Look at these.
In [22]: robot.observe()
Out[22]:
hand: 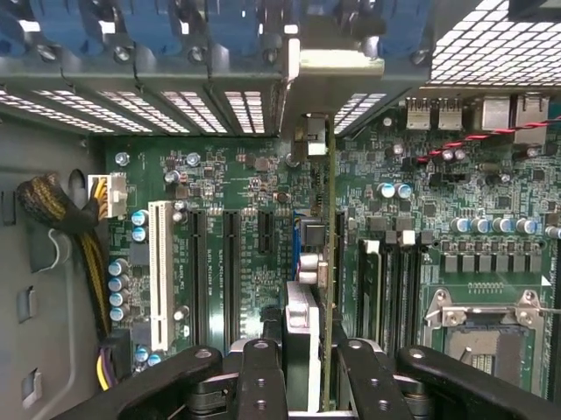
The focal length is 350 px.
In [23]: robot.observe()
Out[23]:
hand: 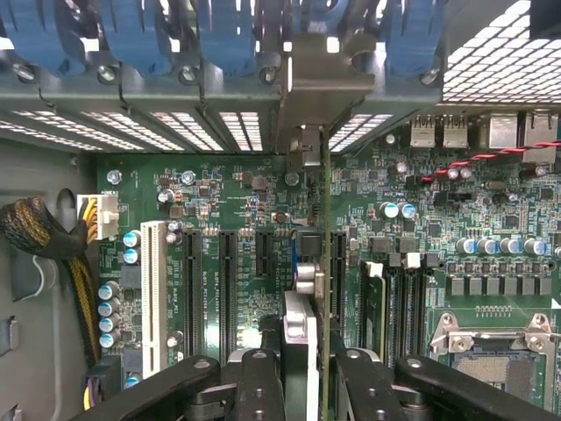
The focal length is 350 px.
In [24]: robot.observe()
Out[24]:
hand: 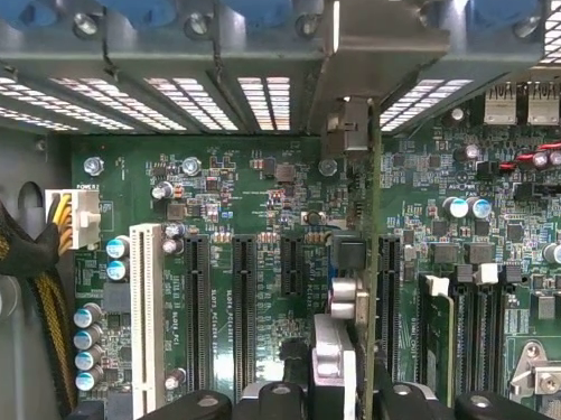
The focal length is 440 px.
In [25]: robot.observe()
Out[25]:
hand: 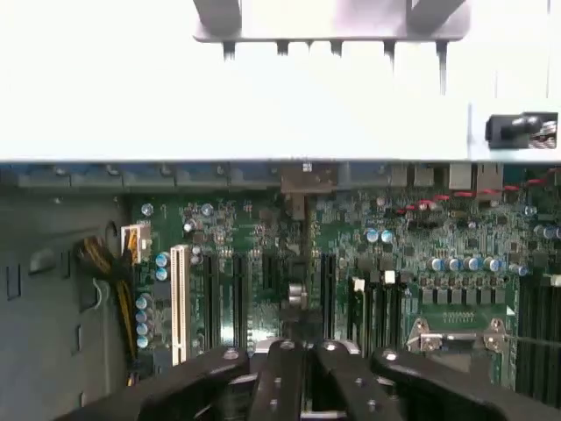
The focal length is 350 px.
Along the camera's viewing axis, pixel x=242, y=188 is 0.143 meters out.
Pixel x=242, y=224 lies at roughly 0.239 meters from the camera.
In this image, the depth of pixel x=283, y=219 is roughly 0.239 meters.
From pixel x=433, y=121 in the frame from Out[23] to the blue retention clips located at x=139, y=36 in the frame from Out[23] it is 0.153 meters.
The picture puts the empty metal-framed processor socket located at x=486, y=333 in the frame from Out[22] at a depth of 0.210 meters.
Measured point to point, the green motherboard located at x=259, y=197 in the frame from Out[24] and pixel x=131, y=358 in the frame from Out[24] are 0.089 meters apart.
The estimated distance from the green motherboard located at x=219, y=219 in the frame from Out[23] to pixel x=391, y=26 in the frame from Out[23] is 0.141 meters.
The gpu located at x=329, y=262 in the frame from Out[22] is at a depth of 0.121 meters.
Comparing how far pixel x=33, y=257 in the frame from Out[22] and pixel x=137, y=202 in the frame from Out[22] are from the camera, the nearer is pixel x=33, y=257 in the frame from Out[22].
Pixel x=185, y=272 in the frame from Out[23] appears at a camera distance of 0.193 meters.
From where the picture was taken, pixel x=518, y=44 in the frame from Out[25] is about 0.255 meters away.
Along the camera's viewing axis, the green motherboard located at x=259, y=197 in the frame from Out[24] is 0.190 meters out.
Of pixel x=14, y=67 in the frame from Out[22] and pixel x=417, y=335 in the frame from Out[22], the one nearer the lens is pixel x=14, y=67 in the frame from Out[22].
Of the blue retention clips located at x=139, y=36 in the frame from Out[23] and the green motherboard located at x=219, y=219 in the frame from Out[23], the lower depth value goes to the blue retention clips.
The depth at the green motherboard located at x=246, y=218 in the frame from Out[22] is 0.204 meters.
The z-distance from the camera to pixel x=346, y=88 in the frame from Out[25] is 0.088 meters.
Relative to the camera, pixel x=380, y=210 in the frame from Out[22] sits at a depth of 0.205 meters.
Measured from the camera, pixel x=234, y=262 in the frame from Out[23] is 0.194 meters away.
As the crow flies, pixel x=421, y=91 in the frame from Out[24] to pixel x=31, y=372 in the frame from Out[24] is 0.175 meters.
